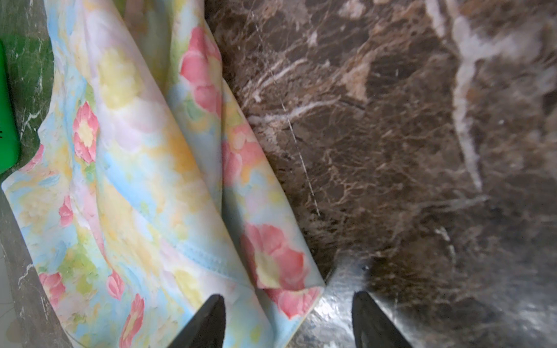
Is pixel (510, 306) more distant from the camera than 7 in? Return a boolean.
False
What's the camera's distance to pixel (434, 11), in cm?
8.2
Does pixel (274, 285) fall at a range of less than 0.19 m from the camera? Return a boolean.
True
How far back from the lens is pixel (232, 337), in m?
0.103
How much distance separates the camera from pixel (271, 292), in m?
0.114
